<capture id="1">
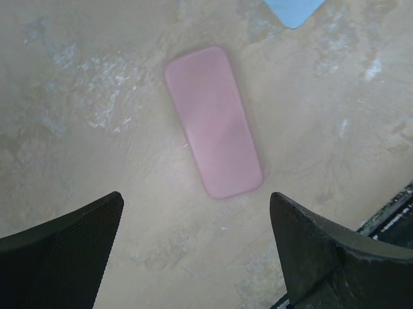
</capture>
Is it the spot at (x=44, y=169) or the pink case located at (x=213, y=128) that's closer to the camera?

The pink case located at (x=213, y=128), it seems.

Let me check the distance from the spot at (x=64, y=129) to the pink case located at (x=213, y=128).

roughly 18.2 centimeters

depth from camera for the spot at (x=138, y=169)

It's roughly 31.4 centimeters from the lens.

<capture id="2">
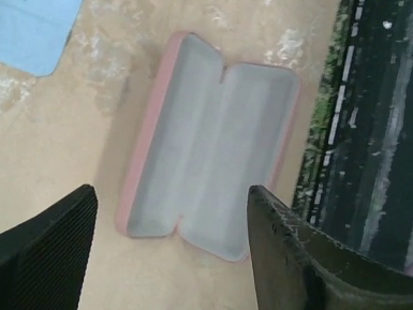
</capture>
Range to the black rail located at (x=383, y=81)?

Estimated at 41.1 centimeters.

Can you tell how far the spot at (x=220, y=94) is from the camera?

The camera is 37.2 centimeters from the spot at (x=220, y=94).

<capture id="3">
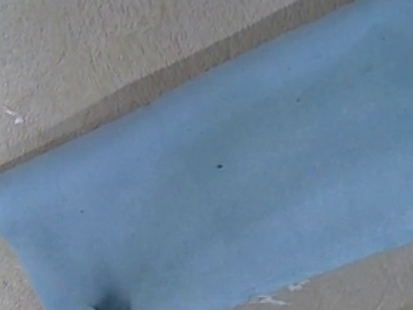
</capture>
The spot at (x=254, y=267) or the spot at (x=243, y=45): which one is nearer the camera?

The spot at (x=243, y=45) sits closer.

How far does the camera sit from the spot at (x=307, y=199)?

That's 14.7 centimeters.

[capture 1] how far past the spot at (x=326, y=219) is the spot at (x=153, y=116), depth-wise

by 19.2 centimeters

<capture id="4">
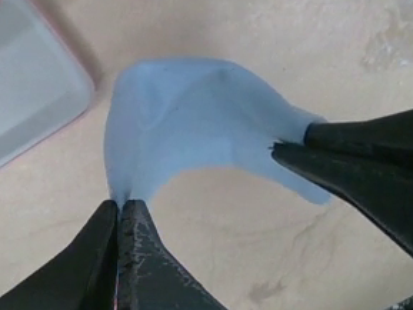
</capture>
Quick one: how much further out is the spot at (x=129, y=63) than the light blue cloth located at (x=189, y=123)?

Close to 7.1 centimeters.

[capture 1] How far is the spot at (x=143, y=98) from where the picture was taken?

28.7 centimeters from the camera.

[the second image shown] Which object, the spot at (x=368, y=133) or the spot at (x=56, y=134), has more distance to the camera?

The spot at (x=368, y=133) is the farther one.

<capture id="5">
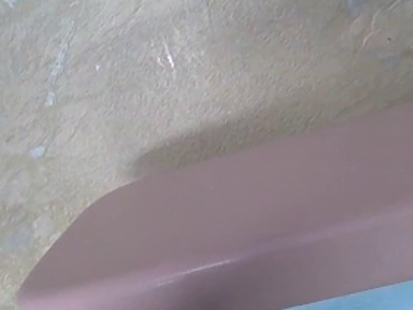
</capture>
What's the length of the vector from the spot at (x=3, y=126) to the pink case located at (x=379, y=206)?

That's roughly 13.8 centimeters.

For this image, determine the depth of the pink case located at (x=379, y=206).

10.1 centimeters from the camera.

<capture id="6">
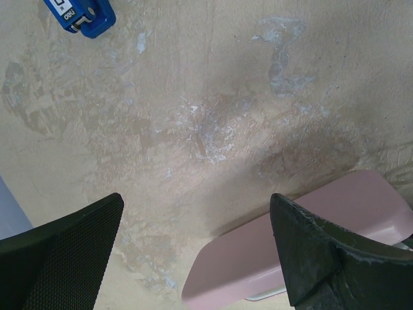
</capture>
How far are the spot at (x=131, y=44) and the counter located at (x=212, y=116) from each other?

I get 9.2 centimeters.

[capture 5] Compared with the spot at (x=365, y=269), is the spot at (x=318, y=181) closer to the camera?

No

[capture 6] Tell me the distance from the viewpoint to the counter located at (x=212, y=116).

About 21.6 centimeters from the camera.

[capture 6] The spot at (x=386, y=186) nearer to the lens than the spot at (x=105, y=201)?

No

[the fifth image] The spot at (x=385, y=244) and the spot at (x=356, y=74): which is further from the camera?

That would be the spot at (x=356, y=74).

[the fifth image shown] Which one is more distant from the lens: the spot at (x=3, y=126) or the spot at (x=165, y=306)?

It's the spot at (x=3, y=126).

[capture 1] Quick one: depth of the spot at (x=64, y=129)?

Maybe 29.9 centimeters.

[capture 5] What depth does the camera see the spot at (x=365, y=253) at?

10.0 centimeters or so.

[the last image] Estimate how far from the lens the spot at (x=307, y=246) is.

Somewhere near 9.5 centimeters.

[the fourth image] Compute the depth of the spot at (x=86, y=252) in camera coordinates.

Looks like 10.3 centimeters.

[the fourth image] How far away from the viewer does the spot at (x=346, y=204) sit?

The camera is 33.4 centimeters from the spot at (x=346, y=204).

